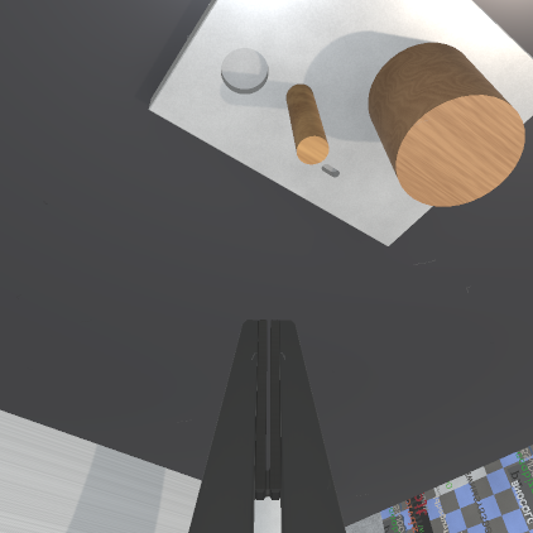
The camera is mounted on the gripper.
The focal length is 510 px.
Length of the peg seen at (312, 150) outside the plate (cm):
4.5
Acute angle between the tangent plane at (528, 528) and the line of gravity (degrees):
0
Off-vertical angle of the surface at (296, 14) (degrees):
90
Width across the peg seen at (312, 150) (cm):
1.2
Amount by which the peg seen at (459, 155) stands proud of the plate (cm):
5.0
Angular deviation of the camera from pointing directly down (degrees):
44
